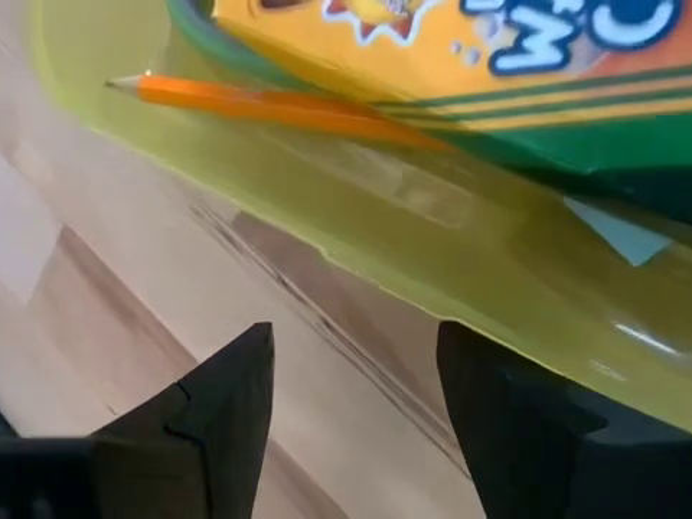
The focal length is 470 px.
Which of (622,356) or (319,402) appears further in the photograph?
(319,402)

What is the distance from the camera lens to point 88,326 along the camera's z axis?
16.9 centimetres

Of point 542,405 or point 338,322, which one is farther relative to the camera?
point 338,322

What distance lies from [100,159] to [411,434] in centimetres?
13.6

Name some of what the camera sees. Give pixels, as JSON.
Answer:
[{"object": "crayon box", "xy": [454, 59]}]

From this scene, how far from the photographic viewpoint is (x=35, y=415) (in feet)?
0.61

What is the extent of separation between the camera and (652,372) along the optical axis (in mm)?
109

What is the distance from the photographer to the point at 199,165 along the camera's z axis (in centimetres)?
14.3

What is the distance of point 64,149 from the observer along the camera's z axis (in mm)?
163

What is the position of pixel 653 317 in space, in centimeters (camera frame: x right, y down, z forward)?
(6.8, 1.3, 10.8)

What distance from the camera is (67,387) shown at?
17.7 cm

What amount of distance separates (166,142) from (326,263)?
6.6cm

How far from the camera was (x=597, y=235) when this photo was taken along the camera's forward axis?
0.11 metres

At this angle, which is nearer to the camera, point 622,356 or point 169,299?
point 622,356

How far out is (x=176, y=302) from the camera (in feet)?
0.50

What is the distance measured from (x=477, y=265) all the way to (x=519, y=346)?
0.02m

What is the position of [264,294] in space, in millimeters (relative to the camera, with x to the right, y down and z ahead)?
(-25, 11, 141)
